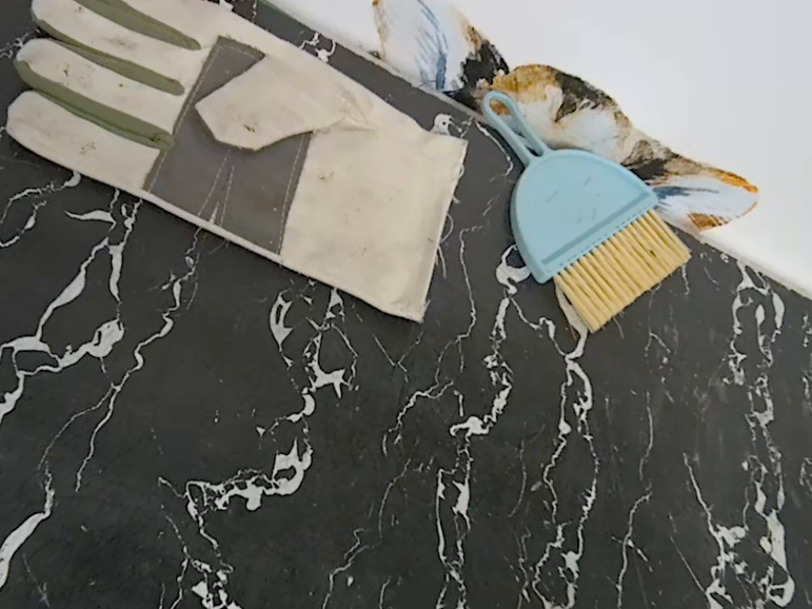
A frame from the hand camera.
Prompt: Say how far the work glove at (x=174, y=101) is from the small blue brush at (x=595, y=237). Use inches. Tell me briefly.
Response: Roughly 10.5 inches in a straight line.

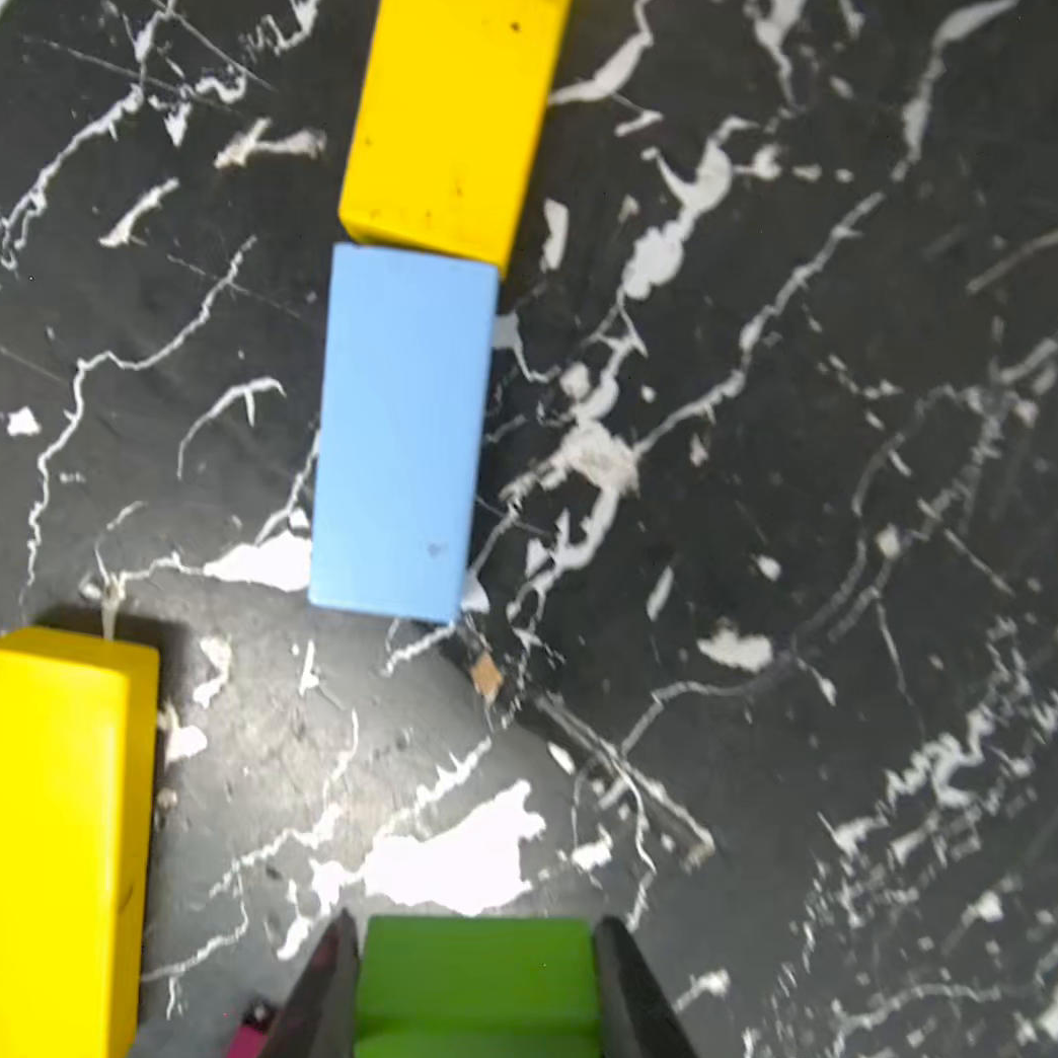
Prompt: Say how far the yellow block at (x=64, y=737) is from the light blue block at (x=408, y=322). Use inches. Tell me briefly.
Response: Roughly 3.9 inches in a straight line.

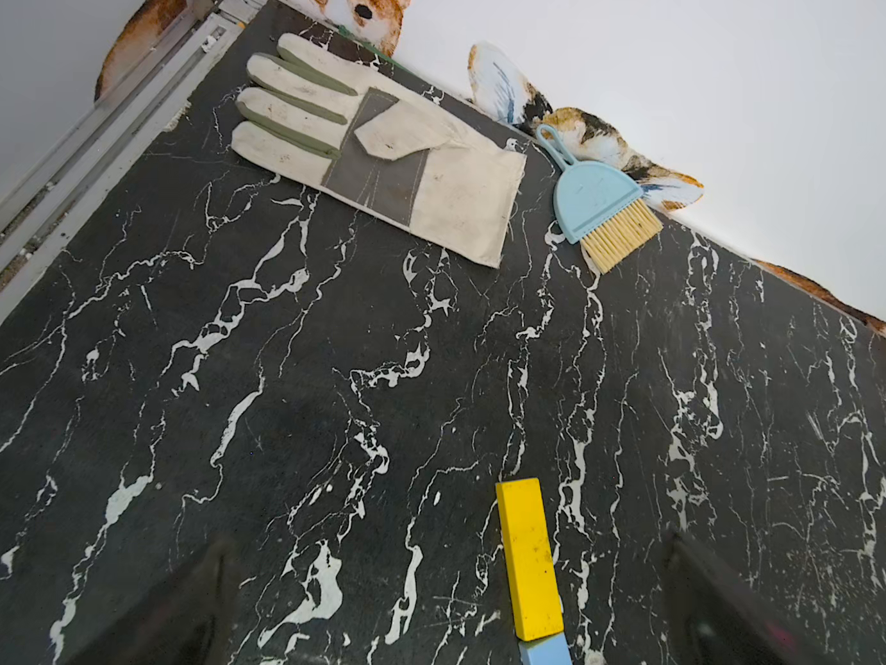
Prompt: Say how far the light blue hand brush at (x=604, y=216) is from the glove at (x=340, y=127). Use inches. Tell me briefly.
Response: Roughly 10.5 inches in a straight line.

